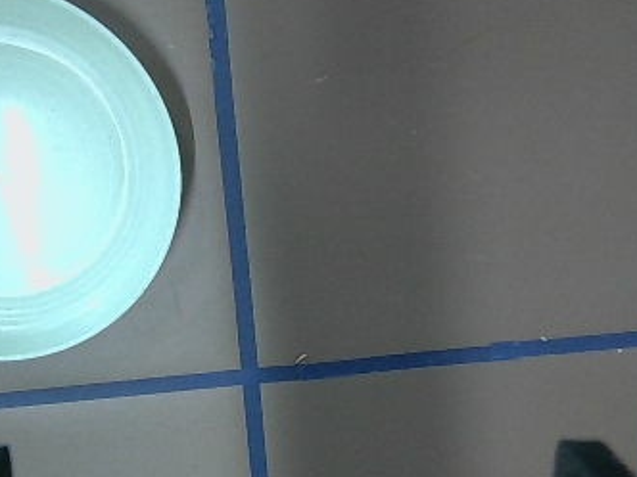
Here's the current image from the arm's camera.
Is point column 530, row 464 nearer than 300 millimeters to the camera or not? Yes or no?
no

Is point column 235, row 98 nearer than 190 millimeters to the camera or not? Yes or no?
no

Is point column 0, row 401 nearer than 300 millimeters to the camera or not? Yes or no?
no

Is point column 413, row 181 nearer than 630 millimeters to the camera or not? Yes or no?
yes

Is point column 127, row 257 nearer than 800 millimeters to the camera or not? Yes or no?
yes

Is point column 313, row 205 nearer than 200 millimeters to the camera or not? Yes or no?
no

